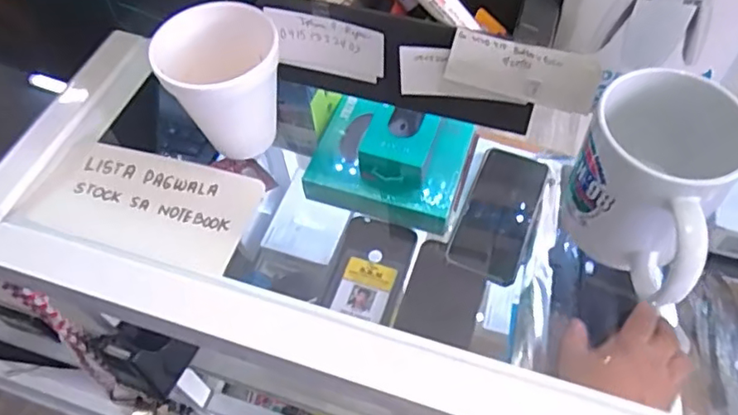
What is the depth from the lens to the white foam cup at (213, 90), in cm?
39.9
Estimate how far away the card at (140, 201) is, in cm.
41.4
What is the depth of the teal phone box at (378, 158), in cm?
68.4
